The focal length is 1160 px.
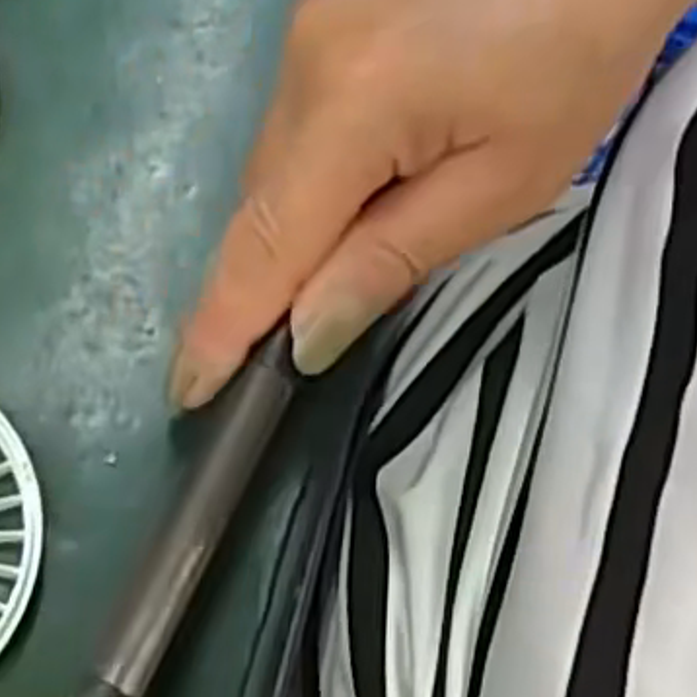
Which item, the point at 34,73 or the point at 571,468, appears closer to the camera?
the point at 571,468

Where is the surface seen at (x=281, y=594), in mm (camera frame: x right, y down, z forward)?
(-17, 60, 287)

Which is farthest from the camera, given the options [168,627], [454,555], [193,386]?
[454,555]

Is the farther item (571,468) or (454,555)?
(454,555)

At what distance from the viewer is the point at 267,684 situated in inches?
10.98

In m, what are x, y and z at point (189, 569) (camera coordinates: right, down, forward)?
(-0.034, 0.046, 0.245)

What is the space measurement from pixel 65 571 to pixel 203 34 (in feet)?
0.512

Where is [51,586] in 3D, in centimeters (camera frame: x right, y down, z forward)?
(-7.0, 5.6, 26.8)

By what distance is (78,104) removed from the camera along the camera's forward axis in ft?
1.025

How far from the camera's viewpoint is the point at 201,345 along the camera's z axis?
0.264m

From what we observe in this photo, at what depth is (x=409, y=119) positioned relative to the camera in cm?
24.5

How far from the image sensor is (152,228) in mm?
306

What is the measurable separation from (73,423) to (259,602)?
0.207 feet

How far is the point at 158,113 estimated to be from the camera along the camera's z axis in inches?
12.51

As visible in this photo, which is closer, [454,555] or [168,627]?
[168,627]

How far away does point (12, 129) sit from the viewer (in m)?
0.303

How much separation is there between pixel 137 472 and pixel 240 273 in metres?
0.062

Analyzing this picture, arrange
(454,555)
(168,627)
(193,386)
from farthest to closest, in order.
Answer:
(454,555), (193,386), (168,627)

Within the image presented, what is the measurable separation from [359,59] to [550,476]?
0.094 m

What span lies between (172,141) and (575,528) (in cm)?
15.3

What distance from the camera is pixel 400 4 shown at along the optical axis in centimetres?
25.2

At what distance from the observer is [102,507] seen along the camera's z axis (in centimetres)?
27.9

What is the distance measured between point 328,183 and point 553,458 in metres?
0.073
